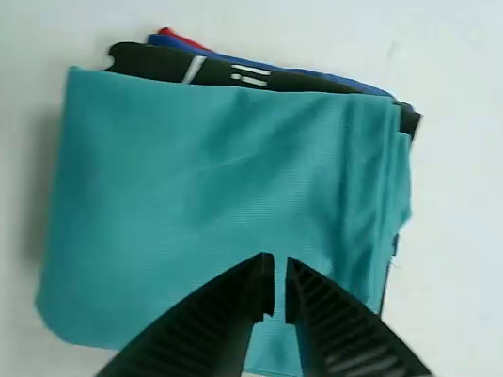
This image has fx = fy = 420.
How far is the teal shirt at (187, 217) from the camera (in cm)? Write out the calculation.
Physical size ≈ 16.1 cm
Endpoints: (50, 198), (392, 246)
Size in pixels = √((392 − 50)² + (246 − 198)²) = 345 px
Depth = focal length × physical size ÷ size in pixels = 420 × 16.1 ÷ 345 = 19.6 cm
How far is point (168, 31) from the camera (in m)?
0.244
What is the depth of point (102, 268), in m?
0.186
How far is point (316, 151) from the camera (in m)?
0.199
